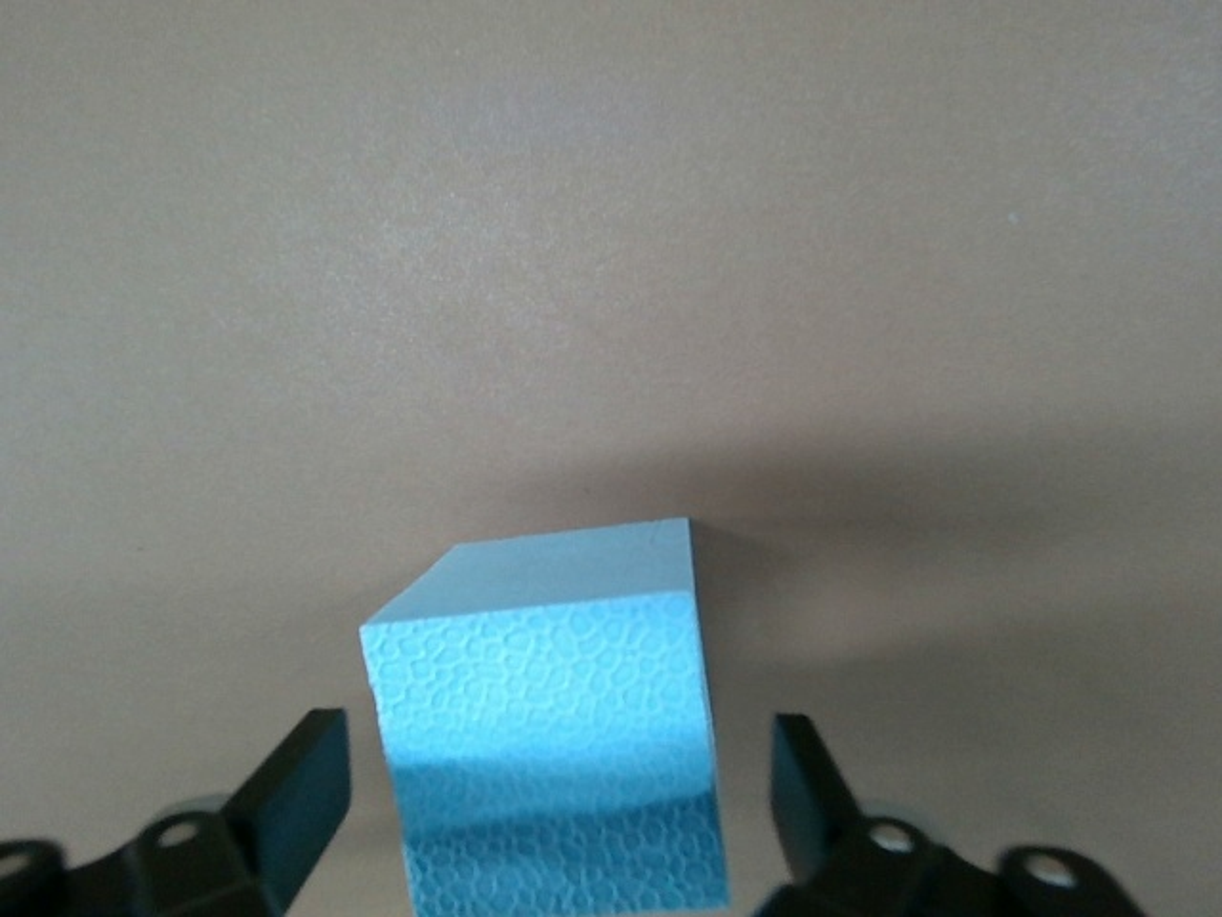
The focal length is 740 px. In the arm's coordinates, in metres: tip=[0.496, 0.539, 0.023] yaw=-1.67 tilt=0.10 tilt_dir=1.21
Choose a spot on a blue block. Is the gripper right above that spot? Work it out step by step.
Blue block: pixel (537, 667)
Where the gripper would land: (567, 730)
Error right in the image ~ 0.001 m
Error up in the image ~ 0.028 m
Image right, in the arm's axes = (cos(yaw), sin(yaw)) = (cos(-1.67), sin(-1.67)) = (-0.099, -0.995)
Image up, in the arm's axes = (-sin(yaw), cos(yaw)) = (0.995, -0.099)
Move = error right * image right + error up * image up = 0.001 * (-0.099, -0.995) + 0.028 * (0.995, -0.099) = (0.028, -0.004) m
Target = tip + move = (0.496, 0.539) + (0.028, -0.004) = (0.524, 0.535) m
Length of the move = sqrt(0.028**2 + (-0.004)**2) = 0.028 m
Lined up (within 0.02 m)? 0.028 >= 0.02, so no
